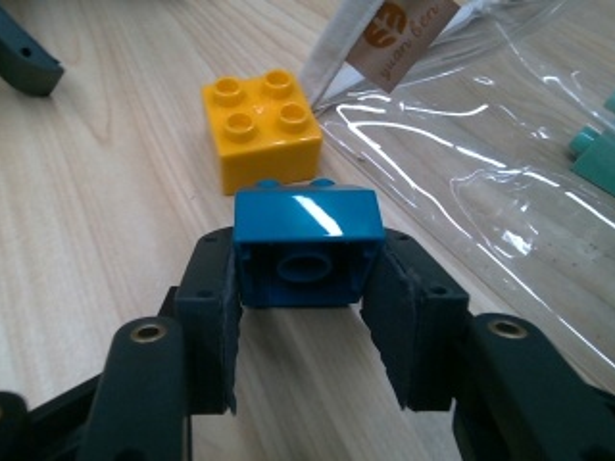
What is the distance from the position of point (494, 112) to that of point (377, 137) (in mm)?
50

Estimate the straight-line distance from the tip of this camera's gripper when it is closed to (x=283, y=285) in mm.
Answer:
20

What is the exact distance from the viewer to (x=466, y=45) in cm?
18.6

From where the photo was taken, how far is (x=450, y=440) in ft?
0.332

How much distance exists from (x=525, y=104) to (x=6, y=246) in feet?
0.616

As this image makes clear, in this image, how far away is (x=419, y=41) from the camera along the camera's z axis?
0.124 m

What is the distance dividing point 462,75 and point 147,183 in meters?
0.131

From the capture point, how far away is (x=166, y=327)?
6.5 cm

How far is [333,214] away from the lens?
0.084 meters

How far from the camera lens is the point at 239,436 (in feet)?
0.314

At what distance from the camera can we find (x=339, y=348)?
0.360 ft

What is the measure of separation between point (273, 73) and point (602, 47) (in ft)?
0.513

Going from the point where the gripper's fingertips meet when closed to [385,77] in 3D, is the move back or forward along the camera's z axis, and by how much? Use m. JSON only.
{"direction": "forward", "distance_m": 0.021}

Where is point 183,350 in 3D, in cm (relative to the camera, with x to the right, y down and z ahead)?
(-1.9, 1.8, 6.1)

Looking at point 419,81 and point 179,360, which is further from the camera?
point 419,81

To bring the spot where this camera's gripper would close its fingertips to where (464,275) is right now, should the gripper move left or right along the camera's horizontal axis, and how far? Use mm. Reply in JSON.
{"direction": "right", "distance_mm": 47}

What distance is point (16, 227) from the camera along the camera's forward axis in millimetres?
117

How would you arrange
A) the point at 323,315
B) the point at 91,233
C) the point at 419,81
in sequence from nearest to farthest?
1. the point at 323,315
2. the point at 91,233
3. the point at 419,81

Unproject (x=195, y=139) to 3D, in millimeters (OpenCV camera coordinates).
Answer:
(-40, -32, 144)

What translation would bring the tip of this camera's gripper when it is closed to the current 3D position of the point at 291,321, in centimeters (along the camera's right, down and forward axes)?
(-0.2, 1.5, -1.4)

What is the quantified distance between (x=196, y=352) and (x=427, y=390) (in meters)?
0.041

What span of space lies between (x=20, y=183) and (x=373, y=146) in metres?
0.118

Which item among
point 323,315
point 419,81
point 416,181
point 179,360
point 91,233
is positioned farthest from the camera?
point 419,81

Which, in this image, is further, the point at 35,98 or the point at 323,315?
the point at 35,98

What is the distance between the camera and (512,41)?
0.191 m

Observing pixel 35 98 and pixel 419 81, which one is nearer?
pixel 35 98

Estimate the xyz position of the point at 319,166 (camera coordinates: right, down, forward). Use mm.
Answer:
(4, -22, 142)
